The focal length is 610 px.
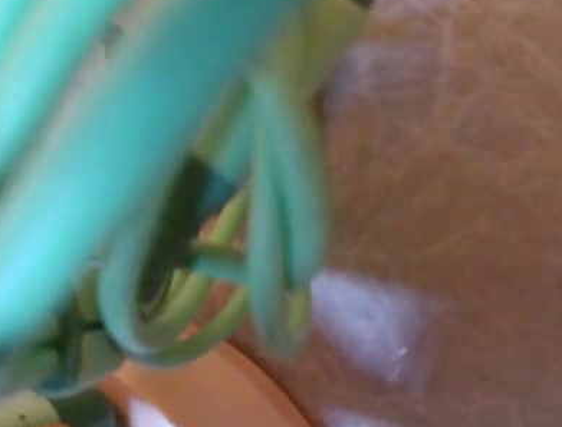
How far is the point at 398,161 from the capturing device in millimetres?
90

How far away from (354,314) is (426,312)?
1.4 centimetres

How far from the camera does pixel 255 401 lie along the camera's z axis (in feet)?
0.36

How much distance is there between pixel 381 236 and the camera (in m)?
0.10

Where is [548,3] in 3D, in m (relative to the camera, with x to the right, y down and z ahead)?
(0.035, -0.027, 0.069)

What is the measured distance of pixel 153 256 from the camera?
0.07 metres

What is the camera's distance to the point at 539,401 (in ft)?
0.26

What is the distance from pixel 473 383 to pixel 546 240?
0.03 m

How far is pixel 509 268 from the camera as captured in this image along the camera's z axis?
0.08m

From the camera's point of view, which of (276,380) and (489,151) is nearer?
(489,151)

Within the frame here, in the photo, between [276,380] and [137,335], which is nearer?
[137,335]

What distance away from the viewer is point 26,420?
0.09 meters

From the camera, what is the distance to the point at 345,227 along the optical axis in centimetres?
10.0

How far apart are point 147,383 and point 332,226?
0.04 metres

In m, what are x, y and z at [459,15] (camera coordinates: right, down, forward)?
(0.025, -0.027, 0.079)

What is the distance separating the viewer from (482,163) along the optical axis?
0.08m

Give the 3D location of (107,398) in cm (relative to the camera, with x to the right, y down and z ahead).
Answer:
(-3.2, 3.5, 10.6)

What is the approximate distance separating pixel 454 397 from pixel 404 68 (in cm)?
5.2

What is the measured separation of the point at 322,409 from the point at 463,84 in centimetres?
6.6

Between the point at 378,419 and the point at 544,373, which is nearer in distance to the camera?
the point at 544,373

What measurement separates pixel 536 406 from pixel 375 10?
0.06 m
